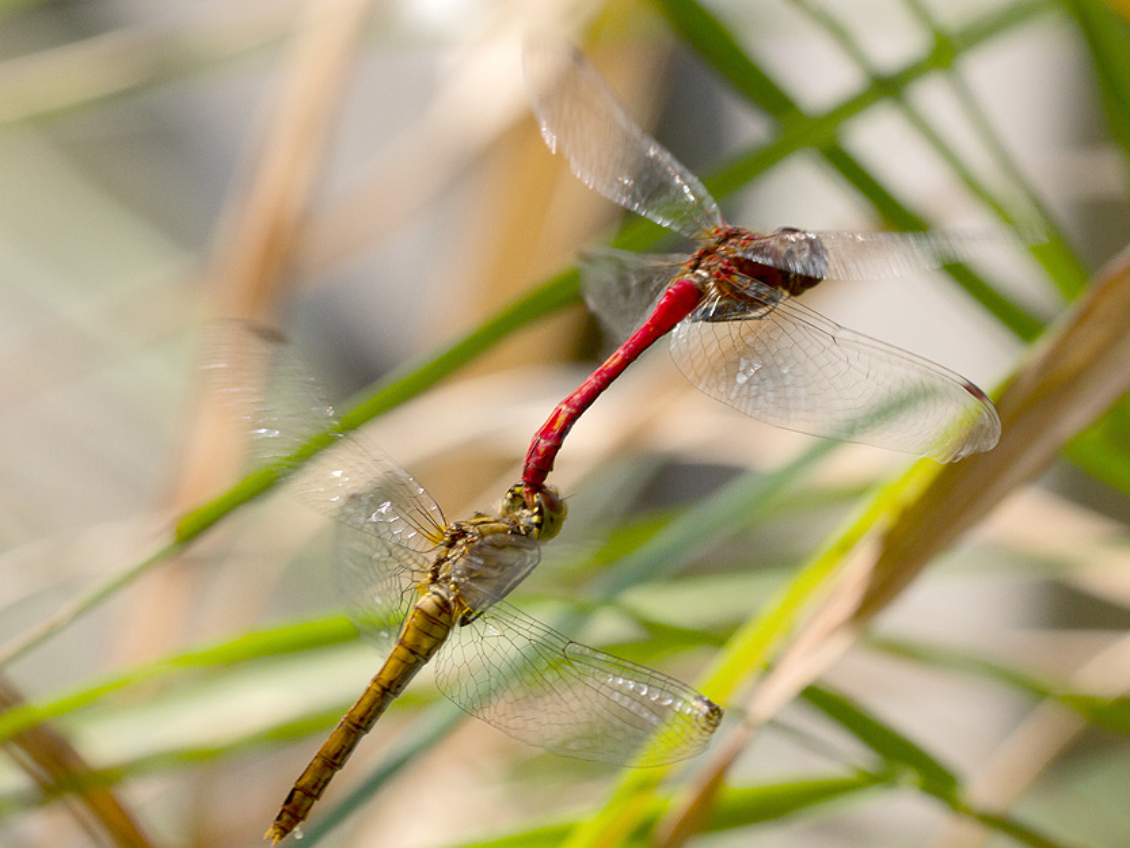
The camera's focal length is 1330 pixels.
Would you mind estimating how wide the mating dragonfly pair @ (x=711, y=346) is? (Unit: inches) Answer: around 1.9 inches
